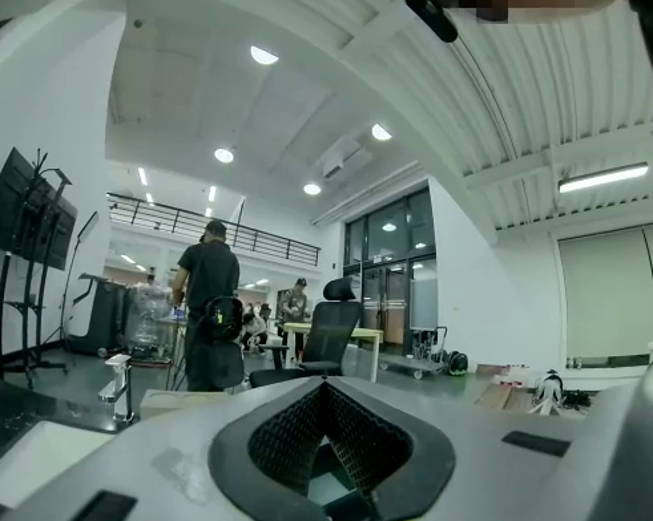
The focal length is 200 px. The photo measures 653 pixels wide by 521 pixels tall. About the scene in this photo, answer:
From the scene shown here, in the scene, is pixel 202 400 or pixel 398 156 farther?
pixel 398 156

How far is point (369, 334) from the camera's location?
8.455 ft

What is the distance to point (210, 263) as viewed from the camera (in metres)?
1.221

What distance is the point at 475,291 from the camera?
3.291 meters

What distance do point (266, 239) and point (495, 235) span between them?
5881 mm

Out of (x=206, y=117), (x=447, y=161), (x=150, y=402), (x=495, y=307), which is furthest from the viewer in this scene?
(x=206, y=117)

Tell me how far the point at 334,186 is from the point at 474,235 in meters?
4.301

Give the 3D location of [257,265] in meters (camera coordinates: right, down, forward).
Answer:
(-2.026, 0.118, 5.731)

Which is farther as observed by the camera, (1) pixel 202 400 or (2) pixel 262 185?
(2) pixel 262 185

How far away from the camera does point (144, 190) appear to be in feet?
18.243

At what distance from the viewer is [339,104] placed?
4.003 m

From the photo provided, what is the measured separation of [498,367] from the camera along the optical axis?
102.97 inches

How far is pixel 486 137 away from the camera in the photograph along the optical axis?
4.935ft

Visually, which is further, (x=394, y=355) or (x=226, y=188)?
(x=226, y=188)

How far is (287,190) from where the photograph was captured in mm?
6769

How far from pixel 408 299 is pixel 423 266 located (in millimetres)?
894

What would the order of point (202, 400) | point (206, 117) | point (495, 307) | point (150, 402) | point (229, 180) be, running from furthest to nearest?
point (229, 180)
point (206, 117)
point (495, 307)
point (202, 400)
point (150, 402)

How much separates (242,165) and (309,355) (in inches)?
248.72

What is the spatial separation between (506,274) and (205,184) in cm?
800.3

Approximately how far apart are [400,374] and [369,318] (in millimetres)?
2534

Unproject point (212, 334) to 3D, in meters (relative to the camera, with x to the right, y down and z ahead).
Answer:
(-0.712, 0.449, 1.095)

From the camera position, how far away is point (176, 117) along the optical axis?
385.7cm

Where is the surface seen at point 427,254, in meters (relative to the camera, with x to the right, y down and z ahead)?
(2.430, -0.174, 4.598)
